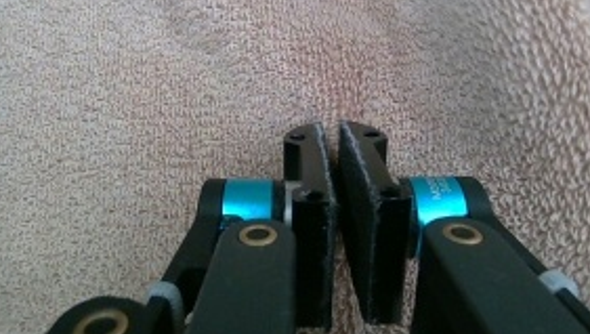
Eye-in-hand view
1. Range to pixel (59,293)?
Pixel (59,293) sits about 0.135 metres away.
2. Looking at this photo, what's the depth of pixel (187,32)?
Somewhere near 0.149 metres.
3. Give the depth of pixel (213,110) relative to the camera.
It's about 0.136 metres away.
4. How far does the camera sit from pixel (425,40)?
Somewhere near 0.141 metres.
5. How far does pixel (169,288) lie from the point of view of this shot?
Pixel (169,288) sits about 0.066 metres away.
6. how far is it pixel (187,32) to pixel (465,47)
I get 0.088 metres.
